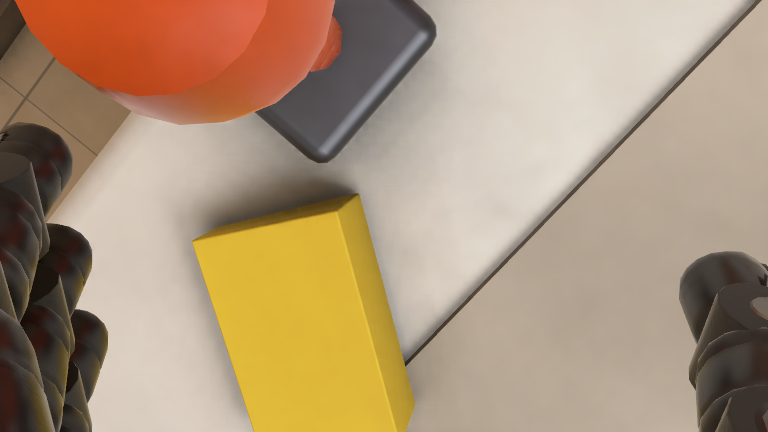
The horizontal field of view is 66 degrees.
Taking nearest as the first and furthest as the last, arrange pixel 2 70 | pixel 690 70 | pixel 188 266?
pixel 690 70 < pixel 188 266 < pixel 2 70

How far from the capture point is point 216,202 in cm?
27.9

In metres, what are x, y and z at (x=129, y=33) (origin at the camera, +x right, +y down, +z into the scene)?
(-0.031, -0.023, 0.073)

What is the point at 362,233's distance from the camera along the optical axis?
0.268 metres

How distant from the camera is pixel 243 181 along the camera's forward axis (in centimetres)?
27.6

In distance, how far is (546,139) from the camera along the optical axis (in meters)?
0.270

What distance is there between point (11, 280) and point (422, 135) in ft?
0.681

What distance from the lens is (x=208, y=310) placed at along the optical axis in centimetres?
29.1

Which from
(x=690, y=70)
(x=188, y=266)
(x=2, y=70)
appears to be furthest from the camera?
(x=2, y=70)

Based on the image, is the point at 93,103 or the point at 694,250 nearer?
the point at 694,250

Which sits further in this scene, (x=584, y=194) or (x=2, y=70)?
(x=2, y=70)

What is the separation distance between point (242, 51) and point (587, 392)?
0.270m

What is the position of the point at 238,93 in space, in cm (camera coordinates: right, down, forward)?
(-2.1, -1.8, 8.5)

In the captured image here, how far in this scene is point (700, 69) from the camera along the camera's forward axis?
0.258 meters

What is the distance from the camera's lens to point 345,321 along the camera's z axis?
254 millimetres

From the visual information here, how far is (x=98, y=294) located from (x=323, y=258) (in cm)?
12.3

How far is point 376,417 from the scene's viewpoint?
0.262 metres

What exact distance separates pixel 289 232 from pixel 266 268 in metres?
0.020

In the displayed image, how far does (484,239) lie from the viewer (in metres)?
0.281

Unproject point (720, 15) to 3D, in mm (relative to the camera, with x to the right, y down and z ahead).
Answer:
(146, -87, 257)

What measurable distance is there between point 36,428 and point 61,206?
0.264 metres

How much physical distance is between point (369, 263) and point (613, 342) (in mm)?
125

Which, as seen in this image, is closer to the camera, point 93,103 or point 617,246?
point 617,246
